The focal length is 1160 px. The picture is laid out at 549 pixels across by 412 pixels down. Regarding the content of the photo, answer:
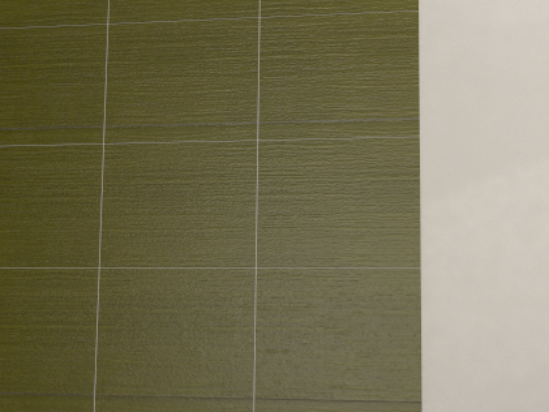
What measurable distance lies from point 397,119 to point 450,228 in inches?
15.3

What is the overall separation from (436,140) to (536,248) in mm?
457

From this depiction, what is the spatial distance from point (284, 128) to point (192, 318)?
68 centimetres

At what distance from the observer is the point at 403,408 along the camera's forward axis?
3.56m

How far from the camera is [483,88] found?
12.0 feet

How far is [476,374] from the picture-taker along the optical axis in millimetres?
3542

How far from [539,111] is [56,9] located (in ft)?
5.39

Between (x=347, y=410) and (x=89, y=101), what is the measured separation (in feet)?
4.36

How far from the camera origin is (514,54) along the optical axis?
3.67 meters

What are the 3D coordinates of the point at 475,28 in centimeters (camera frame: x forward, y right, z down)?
(370, 64, -57)

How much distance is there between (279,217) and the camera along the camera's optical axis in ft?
12.2

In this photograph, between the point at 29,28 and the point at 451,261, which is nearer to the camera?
the point at 451,261

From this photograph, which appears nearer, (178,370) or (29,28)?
(178,370)

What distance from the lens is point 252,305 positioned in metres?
3.68

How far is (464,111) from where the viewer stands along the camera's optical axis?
3.67 m

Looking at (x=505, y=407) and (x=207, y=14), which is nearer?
(x=505, y=407)

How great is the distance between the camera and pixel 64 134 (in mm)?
3863

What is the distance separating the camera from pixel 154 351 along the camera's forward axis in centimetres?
370

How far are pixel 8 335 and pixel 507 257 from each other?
5.35 ft

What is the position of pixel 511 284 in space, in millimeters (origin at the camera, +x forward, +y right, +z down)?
(3565, 725, 241)

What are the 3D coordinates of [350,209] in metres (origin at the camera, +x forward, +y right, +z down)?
(3.67, 0.24, 0.01)
